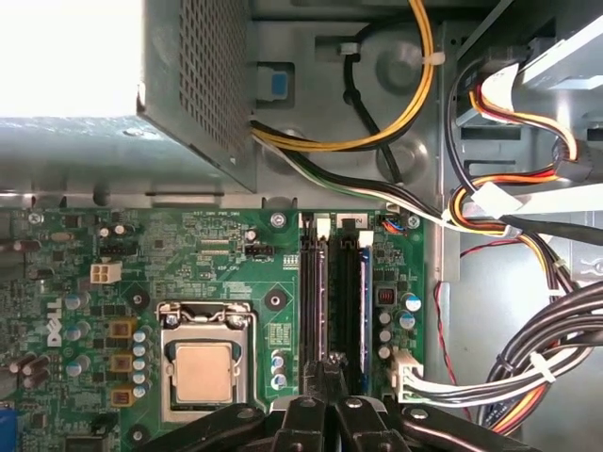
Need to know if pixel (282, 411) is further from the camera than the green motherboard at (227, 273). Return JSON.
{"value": false}

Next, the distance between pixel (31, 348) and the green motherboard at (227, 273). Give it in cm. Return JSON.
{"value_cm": 11.6}

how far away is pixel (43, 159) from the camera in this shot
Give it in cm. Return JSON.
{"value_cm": 10.6}

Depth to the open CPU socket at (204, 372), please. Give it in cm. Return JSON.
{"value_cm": 19.6}

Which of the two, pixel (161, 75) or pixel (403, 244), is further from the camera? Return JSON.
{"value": "pixel (403, 244)"}

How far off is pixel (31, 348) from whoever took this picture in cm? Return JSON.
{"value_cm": 20.2}

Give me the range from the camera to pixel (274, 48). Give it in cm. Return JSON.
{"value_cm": 21.1}

